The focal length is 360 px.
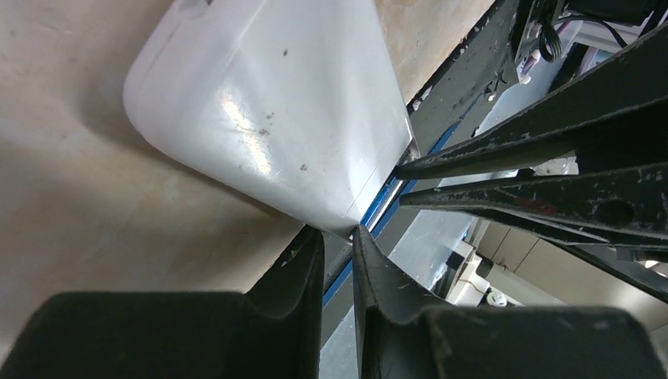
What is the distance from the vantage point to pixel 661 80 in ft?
0.290

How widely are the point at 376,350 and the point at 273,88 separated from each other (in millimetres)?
51

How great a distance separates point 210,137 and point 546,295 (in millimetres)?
4912

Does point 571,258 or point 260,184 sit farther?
point 571,258

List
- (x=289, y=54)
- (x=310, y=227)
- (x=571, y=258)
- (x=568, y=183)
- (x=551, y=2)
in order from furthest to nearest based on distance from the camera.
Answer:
1. (x=571, y=258)
2. (x=551, y=2)
3. (x=310, y=227)
4. (x=568, y=183)
5. (x=289, y=54)

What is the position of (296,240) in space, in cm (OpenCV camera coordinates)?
(-1.4, 2.0, 14.1)

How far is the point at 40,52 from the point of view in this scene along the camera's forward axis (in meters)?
0.052

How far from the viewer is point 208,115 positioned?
0.062 metres

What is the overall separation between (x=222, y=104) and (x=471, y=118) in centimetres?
24.3

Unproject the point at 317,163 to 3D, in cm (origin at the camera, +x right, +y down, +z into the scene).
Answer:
(-0.4, -0.7, 9.4)

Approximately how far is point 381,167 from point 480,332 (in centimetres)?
10.3

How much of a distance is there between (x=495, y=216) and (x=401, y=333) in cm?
12.4

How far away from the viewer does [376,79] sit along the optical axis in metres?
0.098

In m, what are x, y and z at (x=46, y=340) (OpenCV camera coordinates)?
(-0.025, 0.013, 0.031)

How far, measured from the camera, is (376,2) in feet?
0.366

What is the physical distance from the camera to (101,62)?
0.059 metres

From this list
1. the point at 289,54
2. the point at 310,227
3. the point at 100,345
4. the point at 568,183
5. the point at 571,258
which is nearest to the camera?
the point at 100,345

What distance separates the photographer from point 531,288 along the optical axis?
4211mm

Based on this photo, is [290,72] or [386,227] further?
[386,227]

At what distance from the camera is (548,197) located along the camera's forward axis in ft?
0.363

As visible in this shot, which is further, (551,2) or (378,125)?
(551,2)

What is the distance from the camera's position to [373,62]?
93 mm

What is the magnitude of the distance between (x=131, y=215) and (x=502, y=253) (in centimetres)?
489.9
